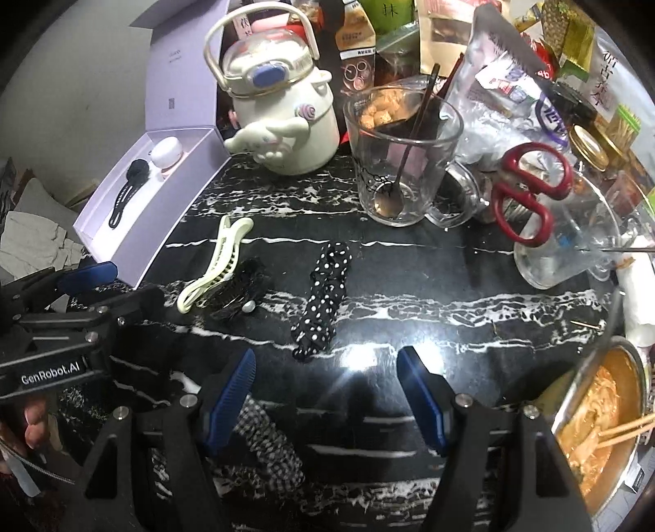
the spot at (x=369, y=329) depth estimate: 20.2 cm
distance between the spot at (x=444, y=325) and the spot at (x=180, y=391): 25.2 cm
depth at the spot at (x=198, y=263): 25.1 cm
